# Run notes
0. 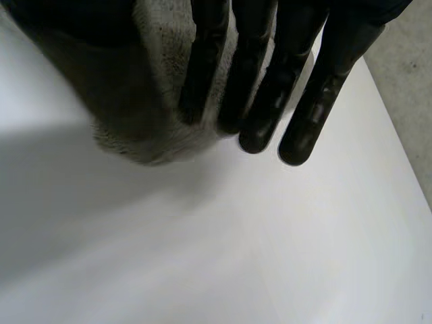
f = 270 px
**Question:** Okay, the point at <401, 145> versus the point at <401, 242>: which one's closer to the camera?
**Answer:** The point at <401, 242>

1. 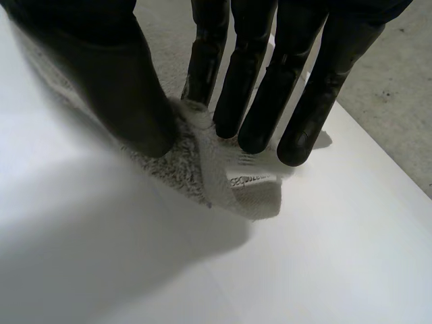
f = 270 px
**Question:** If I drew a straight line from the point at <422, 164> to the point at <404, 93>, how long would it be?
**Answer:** 14.5 cm

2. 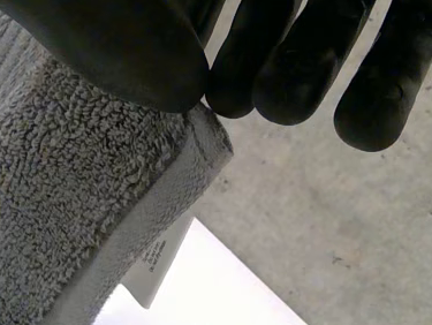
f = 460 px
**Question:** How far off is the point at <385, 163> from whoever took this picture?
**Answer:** 62.1 cm

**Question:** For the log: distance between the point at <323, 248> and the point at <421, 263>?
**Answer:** 13.5 cm

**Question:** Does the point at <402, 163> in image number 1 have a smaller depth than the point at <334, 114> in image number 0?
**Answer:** No

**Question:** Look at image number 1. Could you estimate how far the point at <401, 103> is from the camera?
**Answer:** 51.9 cm

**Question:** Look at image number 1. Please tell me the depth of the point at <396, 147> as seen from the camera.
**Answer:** 54.0 cm

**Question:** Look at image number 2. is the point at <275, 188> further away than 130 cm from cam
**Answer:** No

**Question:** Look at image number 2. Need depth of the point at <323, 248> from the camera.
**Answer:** 66.7 cm

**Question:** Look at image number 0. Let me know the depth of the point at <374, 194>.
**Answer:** 44.4 cm

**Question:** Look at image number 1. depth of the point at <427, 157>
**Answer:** 51.3 cm

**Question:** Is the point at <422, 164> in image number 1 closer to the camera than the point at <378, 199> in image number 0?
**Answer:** No

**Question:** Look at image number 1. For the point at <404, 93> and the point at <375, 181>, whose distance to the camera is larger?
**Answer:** The point at <404, 93>

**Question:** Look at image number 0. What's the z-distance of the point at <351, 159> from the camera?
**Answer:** 44.2 cm

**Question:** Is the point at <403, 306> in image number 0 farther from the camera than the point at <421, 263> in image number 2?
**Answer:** No

